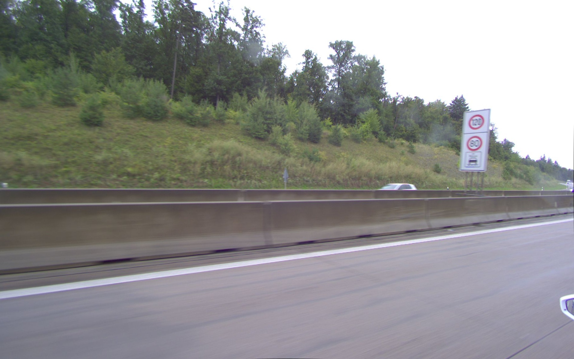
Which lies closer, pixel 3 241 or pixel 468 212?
pixel 3 241

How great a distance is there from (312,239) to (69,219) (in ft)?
16.4

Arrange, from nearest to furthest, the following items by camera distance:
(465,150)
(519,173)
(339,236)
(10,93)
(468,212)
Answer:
1. (339,236)
2. (468,212)
3. (519,173)
4. (465,150)
5. (10,93)

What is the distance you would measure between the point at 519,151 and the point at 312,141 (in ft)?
113

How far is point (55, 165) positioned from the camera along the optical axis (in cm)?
2413

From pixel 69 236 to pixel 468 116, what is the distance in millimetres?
16458

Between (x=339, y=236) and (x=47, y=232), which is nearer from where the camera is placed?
(x=47, y=232)

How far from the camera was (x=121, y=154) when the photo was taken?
27.3m

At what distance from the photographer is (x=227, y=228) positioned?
251 inches

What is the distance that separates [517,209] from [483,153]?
112 inches

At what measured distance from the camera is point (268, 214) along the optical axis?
692 cm

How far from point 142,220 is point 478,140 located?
591 inches

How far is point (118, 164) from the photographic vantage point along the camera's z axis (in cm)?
2685

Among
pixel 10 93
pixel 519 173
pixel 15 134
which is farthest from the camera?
pixel 10 93

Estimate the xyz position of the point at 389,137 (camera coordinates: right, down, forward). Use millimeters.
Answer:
(20154, -8649, 59377)

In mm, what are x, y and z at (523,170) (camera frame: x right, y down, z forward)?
(10611, -466, 13315)

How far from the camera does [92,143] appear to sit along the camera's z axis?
27998 mm

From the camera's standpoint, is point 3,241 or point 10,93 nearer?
point 3,241

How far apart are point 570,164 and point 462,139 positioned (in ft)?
13.7

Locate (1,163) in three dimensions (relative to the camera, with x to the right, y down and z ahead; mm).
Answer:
(-21979, -1360, 22451)

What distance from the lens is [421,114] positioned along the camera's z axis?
51.5 ft

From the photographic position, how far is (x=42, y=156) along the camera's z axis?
24524 mm

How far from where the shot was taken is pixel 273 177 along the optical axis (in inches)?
1332
